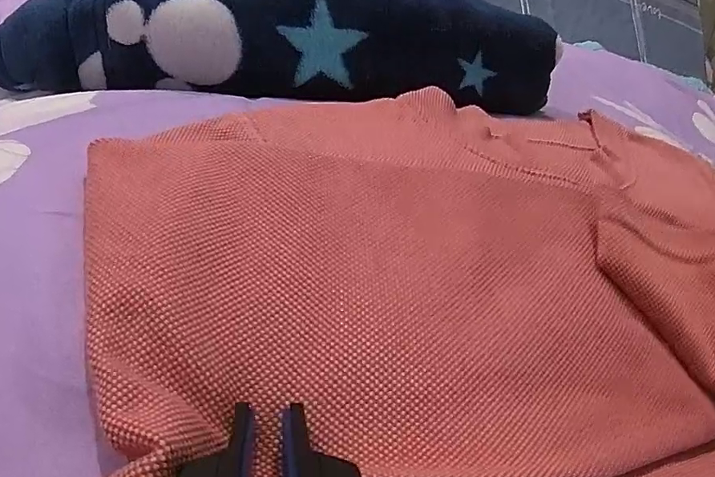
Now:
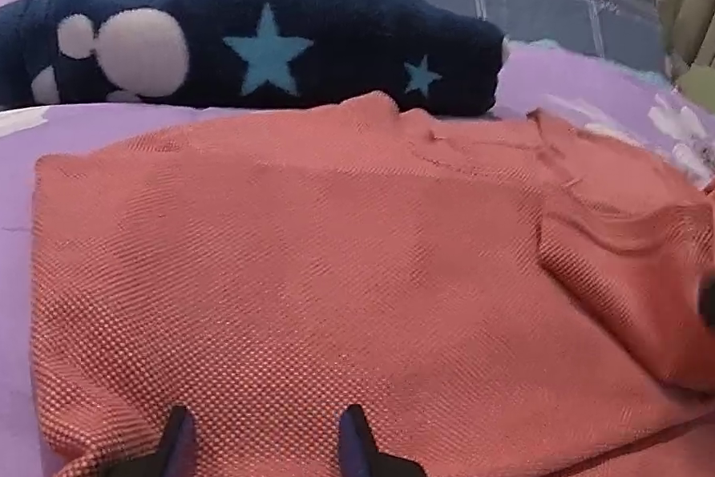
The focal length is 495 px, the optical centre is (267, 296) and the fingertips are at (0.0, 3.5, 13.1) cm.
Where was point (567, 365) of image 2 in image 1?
[622, 372]
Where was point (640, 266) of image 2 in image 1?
[689, 275]
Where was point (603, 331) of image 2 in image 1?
[655, 337]
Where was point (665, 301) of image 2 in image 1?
[713, 311]
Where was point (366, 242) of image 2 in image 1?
[427, 239]
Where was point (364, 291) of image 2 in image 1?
[425, 290]
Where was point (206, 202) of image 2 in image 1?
[265, 193]
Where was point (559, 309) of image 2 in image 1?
[615, 313]
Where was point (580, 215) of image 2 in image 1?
[634, 219]
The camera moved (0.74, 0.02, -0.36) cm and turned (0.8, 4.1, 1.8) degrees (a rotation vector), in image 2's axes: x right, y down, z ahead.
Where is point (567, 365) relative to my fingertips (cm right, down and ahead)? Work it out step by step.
Match in image 1: (622, 372)
Lens distortion: too large to triangulate
Depth ≈ 14.3 cm
Right of the camera ≈ 10.1 cm
Down from the camera ≈ 2.3 cm
Offset = (right, down, depth) - fingertips = (10.1, 2.3, 14.3) - (0.0, 3.5, 13.1) = (10.1, -1.2, 1.2) cm
Between the fingers? no
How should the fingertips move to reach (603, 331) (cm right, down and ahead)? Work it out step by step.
Match in image 1: (655, 337)
Lens distortion: too large to triangulate
Depth ≈ 15.2 cm
Right of the camera ≈ 12.4 cm
Down from the camera ≈ 1.3 cm
Offset = (right, down, depth) - fingertips = (12.4, 1.3, 15.2) - (0.0, 3.5, 13.1) = (12.4, -2.2, 2.1) cm
Between the fingers? no
